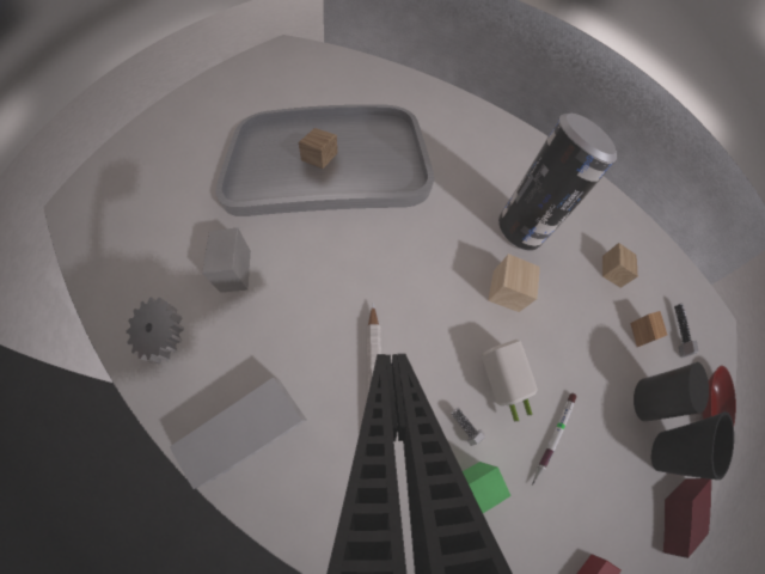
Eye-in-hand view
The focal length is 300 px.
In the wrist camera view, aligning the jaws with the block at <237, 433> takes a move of 4.0 inches left and 2.9 inches down.
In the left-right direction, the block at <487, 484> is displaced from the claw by 2.5 inches right.
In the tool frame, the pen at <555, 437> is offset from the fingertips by 5.4 inches right, 4.3 inches down and 0.5 inches forward.
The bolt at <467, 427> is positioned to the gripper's right.
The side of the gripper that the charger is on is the right.
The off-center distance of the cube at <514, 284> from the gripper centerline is 4.1 inches right.
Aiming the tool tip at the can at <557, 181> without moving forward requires 5.1 inches right and 3.0 inches up.
